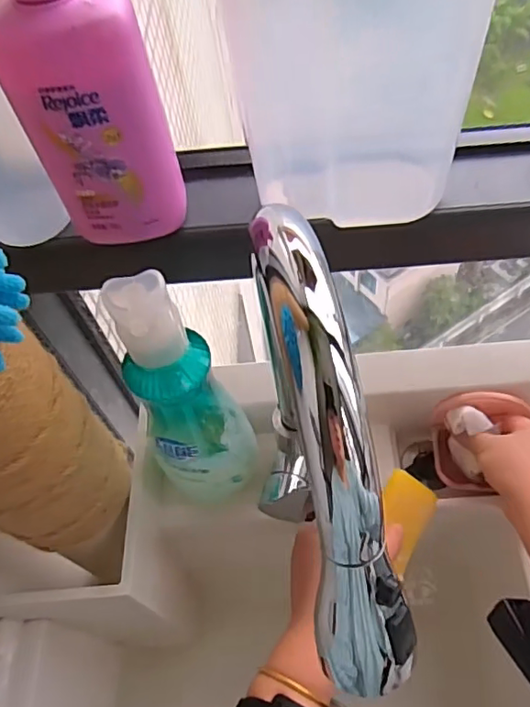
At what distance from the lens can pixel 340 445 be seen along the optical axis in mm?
206

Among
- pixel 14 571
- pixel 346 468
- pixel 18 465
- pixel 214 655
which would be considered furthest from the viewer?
pixel 214 655

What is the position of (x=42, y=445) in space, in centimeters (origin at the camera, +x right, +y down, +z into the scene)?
(-15.3, 6.5, 39.5)

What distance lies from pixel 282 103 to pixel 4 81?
0.169 meters

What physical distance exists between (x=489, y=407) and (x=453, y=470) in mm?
77

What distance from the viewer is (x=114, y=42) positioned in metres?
0.344

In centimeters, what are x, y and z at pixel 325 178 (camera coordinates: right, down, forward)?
(4.5, -12.7, 41.9)

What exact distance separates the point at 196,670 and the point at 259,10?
686 millimetres

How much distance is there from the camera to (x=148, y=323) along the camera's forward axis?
359 millimetres

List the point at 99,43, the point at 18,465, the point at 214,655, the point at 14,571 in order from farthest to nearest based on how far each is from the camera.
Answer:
the point at 214,655
the point at 14,571
the point at 18,465
the point at 99,43

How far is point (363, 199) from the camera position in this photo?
17.07 inches

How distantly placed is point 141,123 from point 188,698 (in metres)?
0.636

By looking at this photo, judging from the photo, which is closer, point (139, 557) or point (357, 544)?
point (357, 544)

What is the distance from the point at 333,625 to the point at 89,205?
33.1cm

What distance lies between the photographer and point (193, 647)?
0.677 m

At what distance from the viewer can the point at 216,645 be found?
698 mm

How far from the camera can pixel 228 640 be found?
706 millimetres

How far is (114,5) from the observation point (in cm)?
34.4

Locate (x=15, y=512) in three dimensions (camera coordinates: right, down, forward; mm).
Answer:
(-184, 118, 418)

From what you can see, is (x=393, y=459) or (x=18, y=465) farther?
(x=393, y=459)

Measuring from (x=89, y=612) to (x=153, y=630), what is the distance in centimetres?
10.2

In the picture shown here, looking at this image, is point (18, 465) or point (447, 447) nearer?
point (18, 465)

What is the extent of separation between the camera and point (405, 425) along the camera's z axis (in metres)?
0.626
